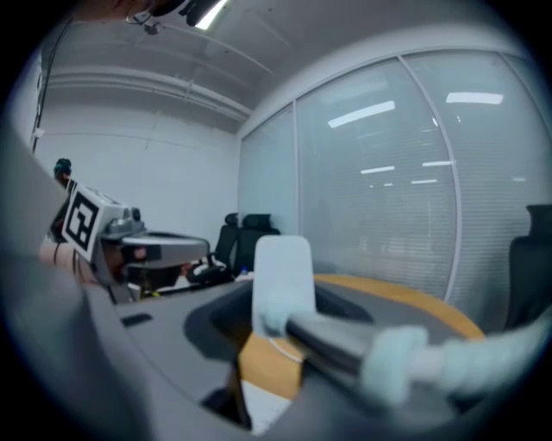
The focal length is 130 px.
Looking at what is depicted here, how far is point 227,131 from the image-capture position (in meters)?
1.87

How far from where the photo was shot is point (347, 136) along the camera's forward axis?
0.77 metres

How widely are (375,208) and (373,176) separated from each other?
7.70 inches

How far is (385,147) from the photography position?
59.4 centimetres

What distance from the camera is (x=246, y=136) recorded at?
5.612 ft

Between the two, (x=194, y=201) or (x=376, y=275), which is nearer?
(x=376, y=275)

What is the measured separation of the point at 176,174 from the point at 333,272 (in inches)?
82.45

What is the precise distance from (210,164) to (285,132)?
122.3cm

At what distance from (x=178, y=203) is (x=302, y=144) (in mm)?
1662

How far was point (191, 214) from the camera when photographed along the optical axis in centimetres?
158.3

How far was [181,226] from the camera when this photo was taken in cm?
149.1

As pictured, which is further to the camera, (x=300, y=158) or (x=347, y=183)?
(x=300, y=158)

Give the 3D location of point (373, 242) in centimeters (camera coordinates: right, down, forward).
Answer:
(56.5, 15.1, 67.5)

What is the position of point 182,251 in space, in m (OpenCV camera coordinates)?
(-0.107, 0.037, 0.122)

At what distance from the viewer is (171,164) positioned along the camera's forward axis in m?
1.36

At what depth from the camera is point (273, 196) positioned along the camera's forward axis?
4.285 ft

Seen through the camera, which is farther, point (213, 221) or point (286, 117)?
point (213, 221)
